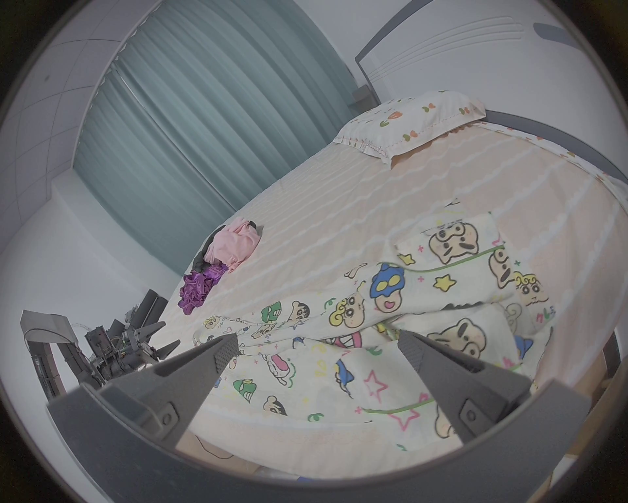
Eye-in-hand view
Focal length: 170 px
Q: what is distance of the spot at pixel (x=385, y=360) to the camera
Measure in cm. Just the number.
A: 12.5
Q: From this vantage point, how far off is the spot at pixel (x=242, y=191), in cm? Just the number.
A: 157.1
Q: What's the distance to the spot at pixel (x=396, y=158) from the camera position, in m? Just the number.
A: 0.396
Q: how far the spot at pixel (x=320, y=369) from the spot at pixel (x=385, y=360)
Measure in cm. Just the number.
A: 8.0
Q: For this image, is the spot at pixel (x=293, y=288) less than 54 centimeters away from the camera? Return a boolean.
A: True
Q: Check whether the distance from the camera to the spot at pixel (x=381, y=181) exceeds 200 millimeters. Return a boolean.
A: True
